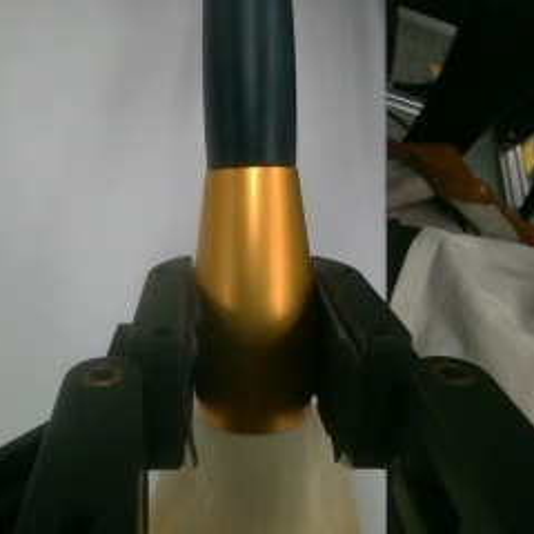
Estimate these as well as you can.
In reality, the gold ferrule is 18 mm wide.
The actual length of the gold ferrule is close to 41 mm.
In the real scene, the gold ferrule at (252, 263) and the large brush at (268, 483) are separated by 34 mm, point to point.
